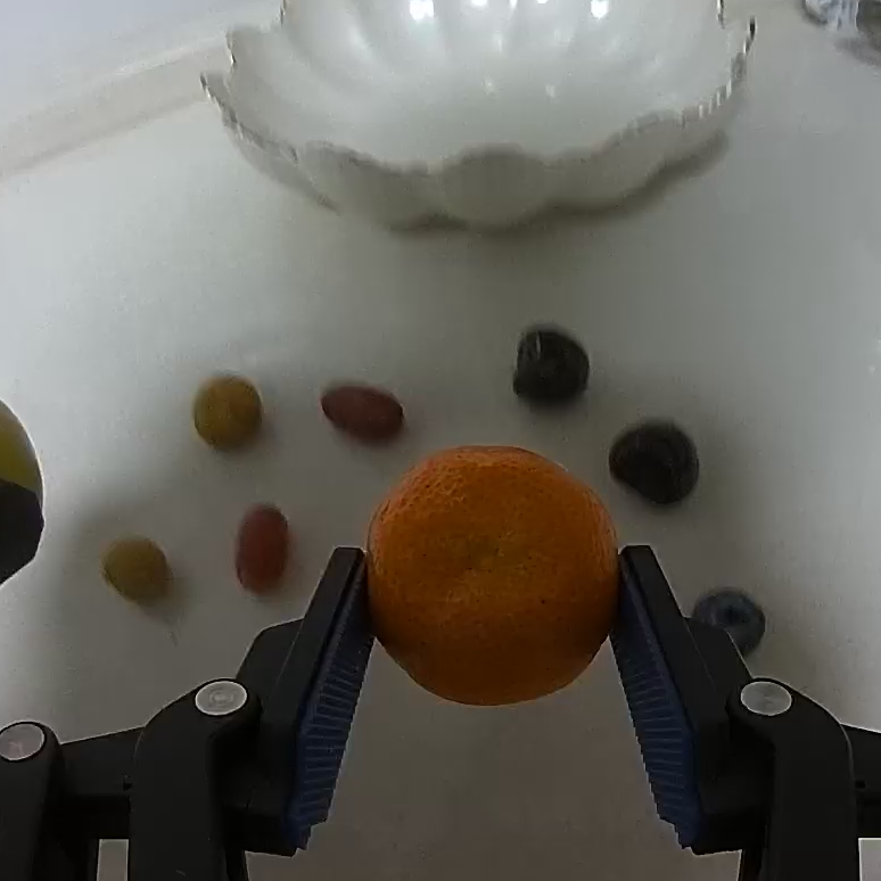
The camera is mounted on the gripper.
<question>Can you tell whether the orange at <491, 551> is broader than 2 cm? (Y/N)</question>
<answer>Y</answer>
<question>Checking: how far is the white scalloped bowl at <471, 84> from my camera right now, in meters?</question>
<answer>0.406</answer>
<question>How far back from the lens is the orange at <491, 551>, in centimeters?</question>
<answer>10.3</answer>
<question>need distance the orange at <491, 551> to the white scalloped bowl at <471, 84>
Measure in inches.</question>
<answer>14.4</answer>
